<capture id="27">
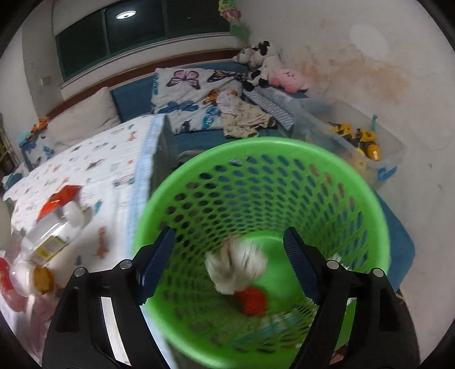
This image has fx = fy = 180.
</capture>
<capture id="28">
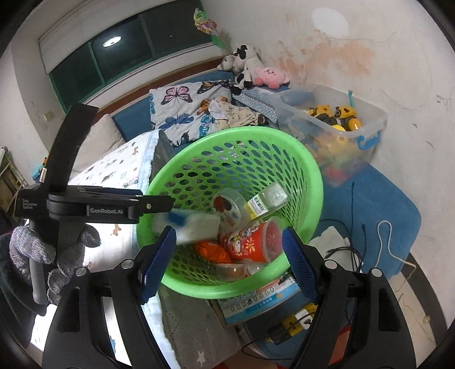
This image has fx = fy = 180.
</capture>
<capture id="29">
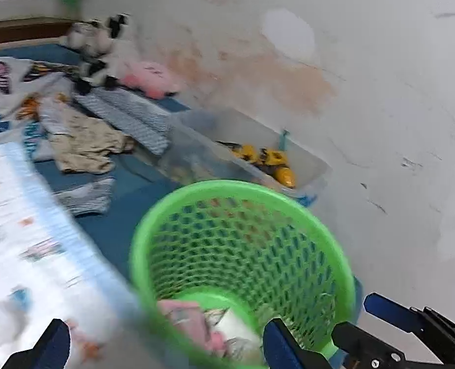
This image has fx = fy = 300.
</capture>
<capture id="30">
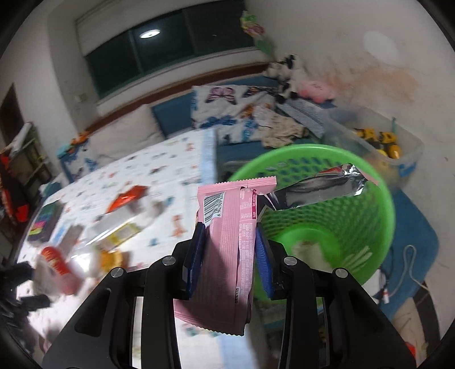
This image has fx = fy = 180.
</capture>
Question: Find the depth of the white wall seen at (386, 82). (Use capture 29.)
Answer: 29.7 inches

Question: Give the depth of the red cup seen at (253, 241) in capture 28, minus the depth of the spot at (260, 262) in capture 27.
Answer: 4.1 inches

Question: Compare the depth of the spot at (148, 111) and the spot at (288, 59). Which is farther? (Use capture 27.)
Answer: the spot at (148, 111)

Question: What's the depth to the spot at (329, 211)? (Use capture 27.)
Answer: 8.6 inches

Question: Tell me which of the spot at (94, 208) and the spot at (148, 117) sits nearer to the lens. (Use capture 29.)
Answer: the spot at (94, 208)

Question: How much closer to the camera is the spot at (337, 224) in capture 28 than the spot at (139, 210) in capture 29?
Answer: 14.6 inches

